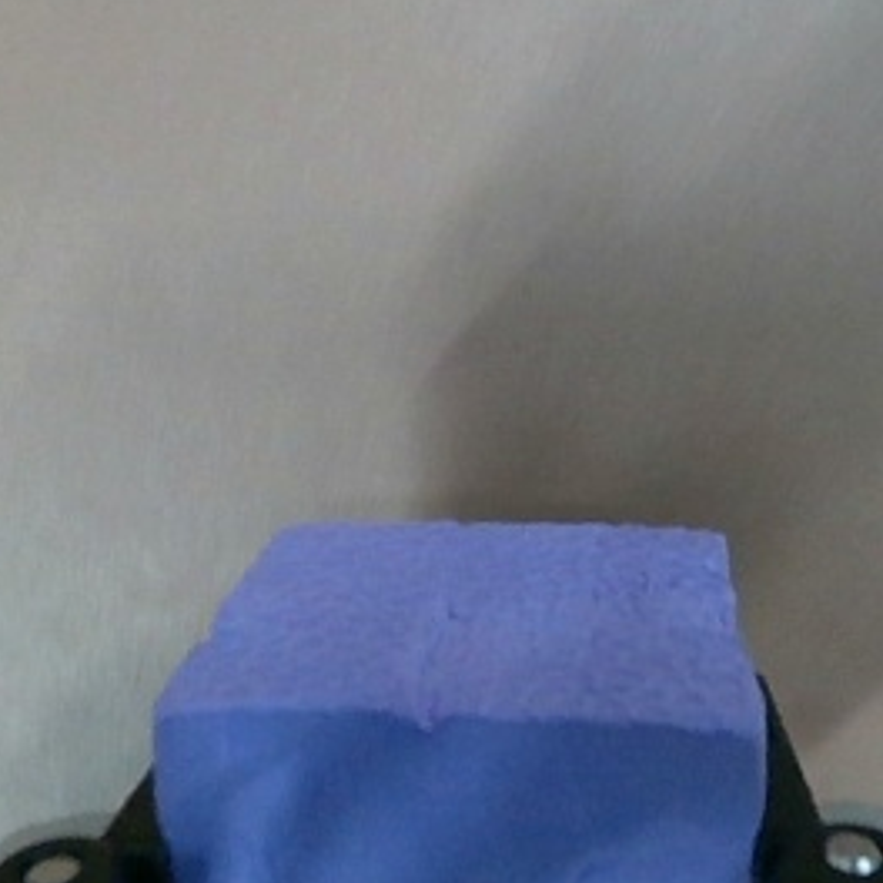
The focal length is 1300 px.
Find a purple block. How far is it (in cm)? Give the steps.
Location: (466, 750)
Opposite edges: (158, 786), (764, 786)
Apparent span = 764 - 158 = 606 px
Physical span ~ 5.6 cm
Distance from the camera = focal length * physical span / apparent span = 1300 * 5.6 / 606 = 12.0 cm
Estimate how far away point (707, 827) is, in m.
0.116
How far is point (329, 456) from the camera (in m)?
0.201
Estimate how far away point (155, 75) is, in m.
0.196
